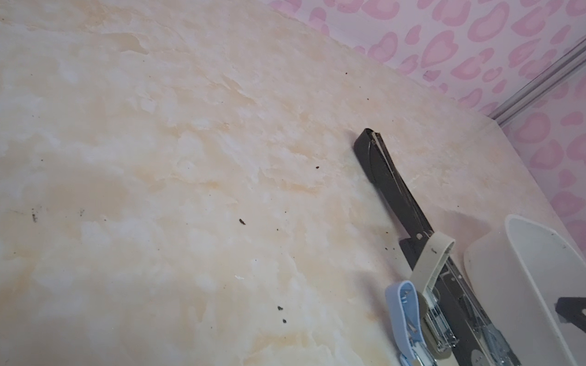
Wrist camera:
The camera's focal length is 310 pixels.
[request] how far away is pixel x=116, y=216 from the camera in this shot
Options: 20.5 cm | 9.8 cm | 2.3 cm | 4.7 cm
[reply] 20.5 cm
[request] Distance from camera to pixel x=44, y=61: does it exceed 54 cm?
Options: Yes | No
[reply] No
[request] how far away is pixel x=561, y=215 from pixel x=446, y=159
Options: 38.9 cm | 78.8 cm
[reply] 38.9 cm
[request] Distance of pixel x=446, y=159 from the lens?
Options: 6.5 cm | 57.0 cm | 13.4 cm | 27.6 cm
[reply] 57.0 cm
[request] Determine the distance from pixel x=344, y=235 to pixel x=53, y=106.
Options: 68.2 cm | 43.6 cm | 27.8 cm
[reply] 27.8 cm
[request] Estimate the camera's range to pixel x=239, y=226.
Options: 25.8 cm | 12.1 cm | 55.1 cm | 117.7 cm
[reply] 25.8 cm
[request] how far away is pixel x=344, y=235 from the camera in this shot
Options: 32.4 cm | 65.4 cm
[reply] 32.4 cm
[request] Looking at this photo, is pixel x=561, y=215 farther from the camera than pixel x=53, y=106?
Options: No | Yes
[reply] Yes
